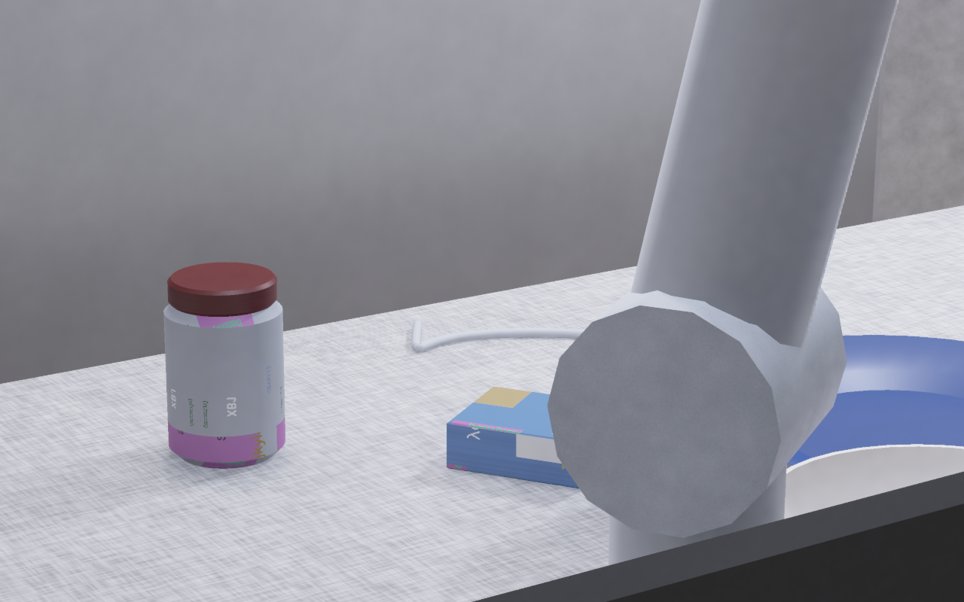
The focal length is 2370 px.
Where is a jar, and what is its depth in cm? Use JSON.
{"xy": [224, 365], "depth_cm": 132.0}
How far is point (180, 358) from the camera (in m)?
1.33
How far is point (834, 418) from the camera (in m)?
1.42
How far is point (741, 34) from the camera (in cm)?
92.4
